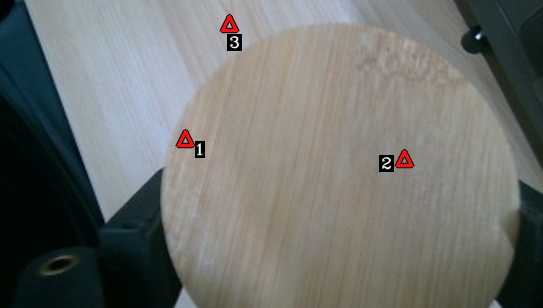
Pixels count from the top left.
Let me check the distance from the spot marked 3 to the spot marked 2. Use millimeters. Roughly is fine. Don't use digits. two hundred eight millimetres
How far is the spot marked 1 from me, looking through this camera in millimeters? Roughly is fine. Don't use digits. sixty-eight millimetres
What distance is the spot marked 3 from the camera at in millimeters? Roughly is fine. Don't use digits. two hundred forty-four millimetres
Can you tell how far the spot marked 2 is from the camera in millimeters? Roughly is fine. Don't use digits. sixty-four millimetres
